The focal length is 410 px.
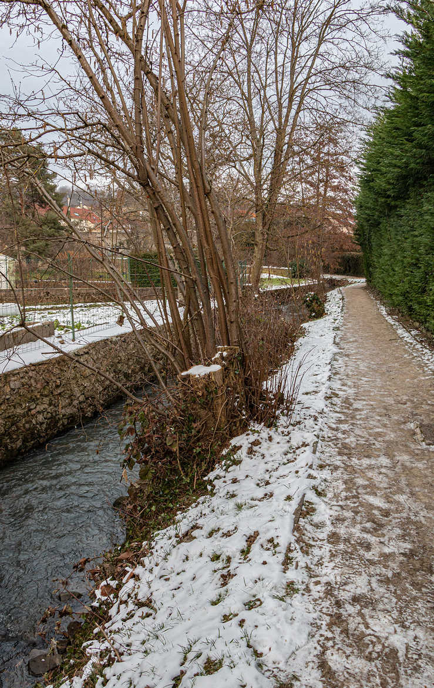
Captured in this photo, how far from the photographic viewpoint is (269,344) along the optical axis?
5.52 meters

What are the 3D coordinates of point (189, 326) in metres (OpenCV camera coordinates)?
(-0.30, -0.19, 4.38)

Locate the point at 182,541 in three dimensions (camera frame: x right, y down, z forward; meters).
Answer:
(-0.26, 1.50, 3.10)

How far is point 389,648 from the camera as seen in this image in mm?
1889

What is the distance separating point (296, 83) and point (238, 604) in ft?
40.3

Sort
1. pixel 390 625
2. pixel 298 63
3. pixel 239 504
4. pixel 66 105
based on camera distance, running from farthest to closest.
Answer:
pixel 298 63 → pixel 66 105 → pixel 239 504 → pixel 390 625

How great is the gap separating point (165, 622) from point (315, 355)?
5.52 m

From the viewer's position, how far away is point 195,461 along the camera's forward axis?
3939 millimetres

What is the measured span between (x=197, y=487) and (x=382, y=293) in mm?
12865

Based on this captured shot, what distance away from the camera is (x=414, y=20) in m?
8.23

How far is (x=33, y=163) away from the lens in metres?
3.27

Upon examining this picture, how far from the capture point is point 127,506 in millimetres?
3932

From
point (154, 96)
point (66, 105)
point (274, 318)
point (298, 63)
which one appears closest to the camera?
point (66, 105)

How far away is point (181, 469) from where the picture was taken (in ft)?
12.9

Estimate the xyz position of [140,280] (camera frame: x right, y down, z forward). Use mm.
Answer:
(-1967, -1614, 10406)

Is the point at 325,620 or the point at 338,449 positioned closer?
the point at 325,620

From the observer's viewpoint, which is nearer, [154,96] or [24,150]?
[24,150]

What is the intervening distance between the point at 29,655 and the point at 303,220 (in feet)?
43.6

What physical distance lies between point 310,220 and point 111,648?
12.8m

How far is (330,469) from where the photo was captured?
348 centimetres

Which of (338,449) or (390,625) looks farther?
(338,449)

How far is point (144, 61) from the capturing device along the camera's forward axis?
12.3 feet

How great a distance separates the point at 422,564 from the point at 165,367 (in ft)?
9.11
